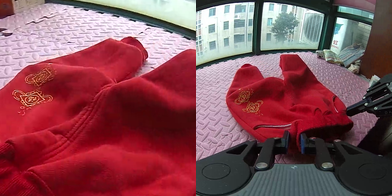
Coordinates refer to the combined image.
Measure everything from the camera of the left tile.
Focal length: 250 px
Q: Work out how far the spot at pixel (188, 180) is from the camera's viewpoint.
A: approx. 24.2 cm
Q: Tell me the distance from the camera to the spot at pixel (81, 40).
A: approx. 58.1 cm
Q: How much extra distance from the camera does the spot at pixel (37, 98) have compared with the spot at pixel (69, 138)?
A: approx. 6.0 cm
Q: So how far is the spot at pixel (195, 167) from the spot at pixel (161, 134)?
A: approx. 5.4 cm
